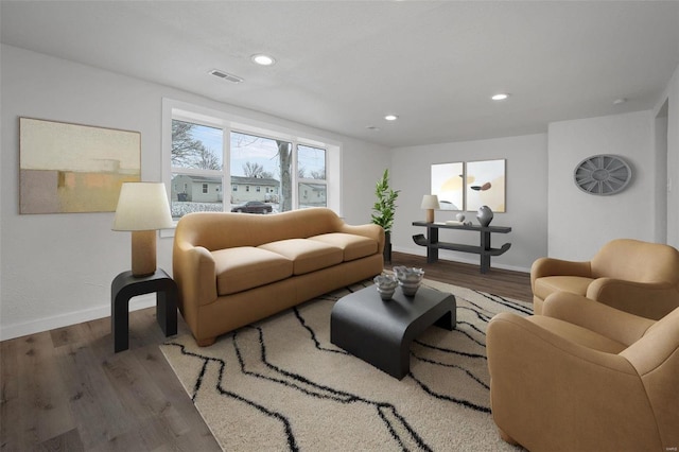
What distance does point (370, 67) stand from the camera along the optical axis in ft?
8.11

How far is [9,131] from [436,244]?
17.1 feet

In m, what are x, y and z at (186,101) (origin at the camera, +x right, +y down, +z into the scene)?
(-1.66, -1.35, 3.14)

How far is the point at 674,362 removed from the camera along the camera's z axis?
0.82 meters

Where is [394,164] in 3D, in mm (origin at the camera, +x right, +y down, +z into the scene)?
(1183, -1321, 6281)

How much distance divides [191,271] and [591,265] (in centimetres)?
317

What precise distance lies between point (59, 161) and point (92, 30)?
3.64 feet

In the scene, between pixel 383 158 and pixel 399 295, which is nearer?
pixel 399 295

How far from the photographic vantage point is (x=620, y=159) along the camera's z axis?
3713mm

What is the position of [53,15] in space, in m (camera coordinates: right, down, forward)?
(-1.81, -1.33, 1.83)

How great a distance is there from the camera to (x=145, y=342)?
2174 millimetres

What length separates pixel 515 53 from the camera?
2.22 metres

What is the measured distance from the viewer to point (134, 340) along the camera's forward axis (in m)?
2.21

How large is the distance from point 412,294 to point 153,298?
2.59 m

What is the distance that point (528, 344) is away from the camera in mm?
1070

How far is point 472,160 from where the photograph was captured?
524cm

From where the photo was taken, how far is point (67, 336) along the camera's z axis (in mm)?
2271

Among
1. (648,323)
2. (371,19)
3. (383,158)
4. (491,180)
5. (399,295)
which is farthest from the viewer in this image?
(383,158)

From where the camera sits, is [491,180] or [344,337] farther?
[491,180]

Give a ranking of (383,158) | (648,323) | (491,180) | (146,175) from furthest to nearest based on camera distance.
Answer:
1. (383,158)
2. (491,180)
3. (146,175)
4. (648,323)

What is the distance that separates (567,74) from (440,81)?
107cm

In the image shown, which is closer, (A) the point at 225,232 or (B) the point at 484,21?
(B) the point at 484,21

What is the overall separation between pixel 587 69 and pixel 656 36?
494mm
